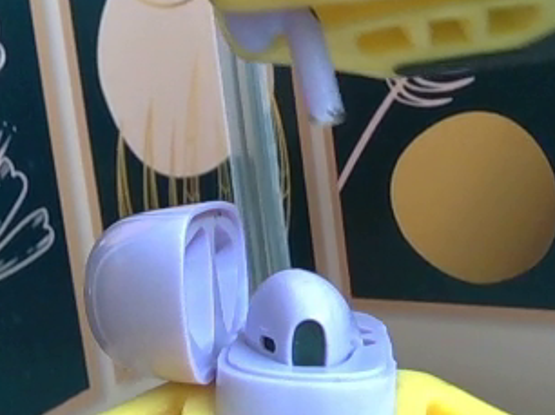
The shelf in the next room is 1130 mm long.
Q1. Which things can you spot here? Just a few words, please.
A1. Earbuds, open case, yellow gripper parts, framed artwork

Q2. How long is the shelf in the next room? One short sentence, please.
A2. The shelf in the next room is 1130 mm long.

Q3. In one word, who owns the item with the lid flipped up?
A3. Unknown

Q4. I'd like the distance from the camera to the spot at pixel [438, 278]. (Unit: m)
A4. 0.777 metres

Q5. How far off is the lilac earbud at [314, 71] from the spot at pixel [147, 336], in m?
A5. 0.057 metres

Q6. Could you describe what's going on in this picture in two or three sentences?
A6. A pale lilac earbud case stands open with one earbud sitting in it, while a yellow gripper part at the top holds another pale stem-shaped earbud. More yellow shows at the bottom around the case. Behind them are framed pictures with dark backgrounds, rounded pink and gold shapes and thin line drawings.

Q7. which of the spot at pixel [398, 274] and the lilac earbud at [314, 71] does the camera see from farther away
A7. the spot at pixel [398, 274]

